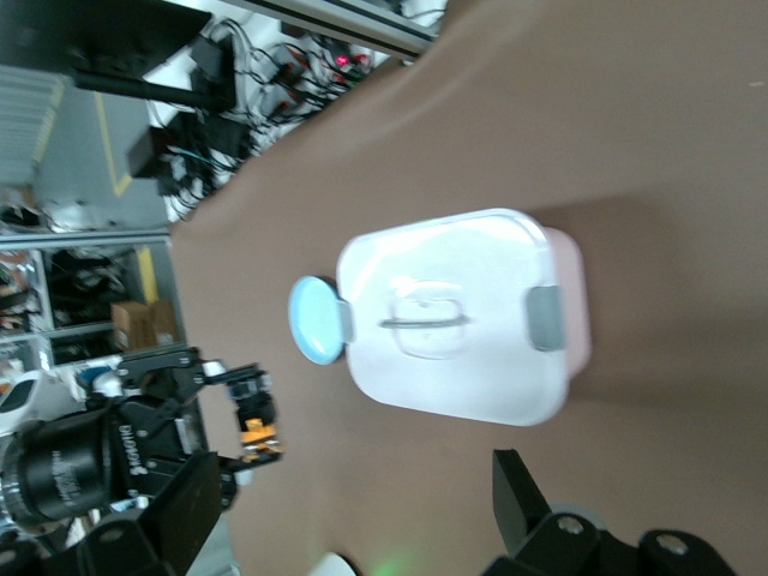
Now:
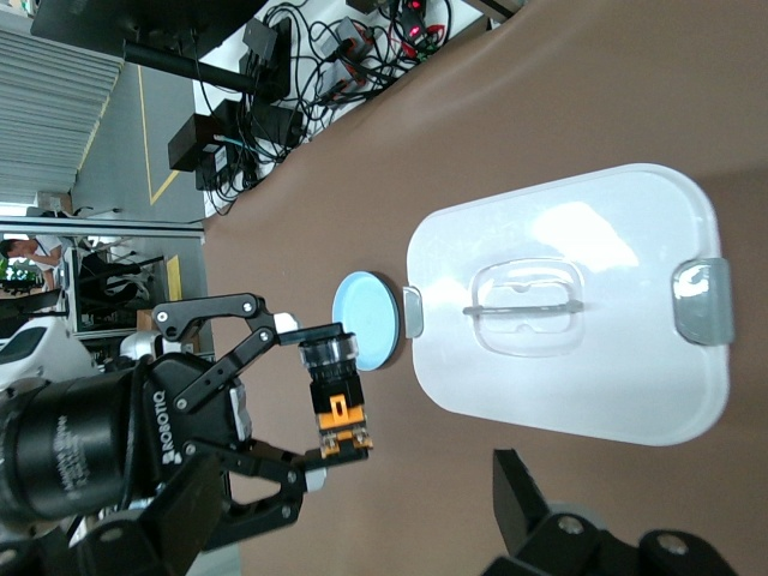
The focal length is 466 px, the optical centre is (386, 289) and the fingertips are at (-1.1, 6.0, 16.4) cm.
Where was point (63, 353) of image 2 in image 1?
[50, 397]
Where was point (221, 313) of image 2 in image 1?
[166, 366]
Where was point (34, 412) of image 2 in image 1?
[35, 449]
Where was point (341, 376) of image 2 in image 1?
[257, 405]
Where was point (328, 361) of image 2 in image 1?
[247, 395]
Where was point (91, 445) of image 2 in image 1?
[79, 468]
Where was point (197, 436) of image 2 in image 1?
[156, 454]
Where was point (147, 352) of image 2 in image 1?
[115, 393]
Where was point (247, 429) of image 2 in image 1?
[194, 444]
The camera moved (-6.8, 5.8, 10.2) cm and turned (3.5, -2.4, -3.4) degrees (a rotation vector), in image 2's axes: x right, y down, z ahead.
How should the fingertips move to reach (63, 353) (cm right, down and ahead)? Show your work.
Same point in image 1: (50, 397)
Lens distortion: small
Corrected for the turn = (50, 397) rotated by (-3.5, 2.4, 3.4) degrees = (68, 404)
Disparity in y = 404 - 353 = 51 px
Pixels from centre = 404 - 289 = 115 px
Depth = (focal length * move down - pixels from centre * move ahead) / disparity = (466 * 5.8 - 115 * 10.2) / 51 = (2702.8 - 1173) / 51 = 1529.8 / 51 = 30.0 cm
Right of the camera: about -21.1 cm
Down from the camera: about 4.1 cm
Offset = (right, down, depth) - fingertips = (-21.1, 4.1, 30.0) - (-1.1, 6.0, 16.4) = (-20.0, -1.9, 13.6) cm
Is that point where the fingertips would close? no
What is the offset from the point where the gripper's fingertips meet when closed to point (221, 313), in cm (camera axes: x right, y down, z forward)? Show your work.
Same point in image 1: (166, 366)
Lens distortion: small
Corrected for the turn = (166, 366) rotated by (-3.5, 2.4, 3.4) degrees = (182, 381)
Disparity in y = 381 - 313 = 68 px
Pixels from centre = 381 - 289 = 92 px
Depth = (focal length * move down - pixels from centre * move ahead) / disparity = (466 * 5.8 - 92 * 10.2) / 68 = (2702.8 - 938.4) / 68 = 1764.4 / 68 = 25.9 cm
Right of the camera = (x - centre x) * depth / focal length = (221 - 386) * 25.9 / 466 = -9.2 cm
Down from the camera = (y - centre y) * depth / focal length = (313 - 289) * 25.9 / 466 = 1.3 cm
Offset = (right, down, depth) - fingertips = (-9.2, 1.3, 25.9) - (-1.1, 6.0, 16.4) = (-8.1, -4.7, 9.5) cm
Is that point where the fingertips would close? no
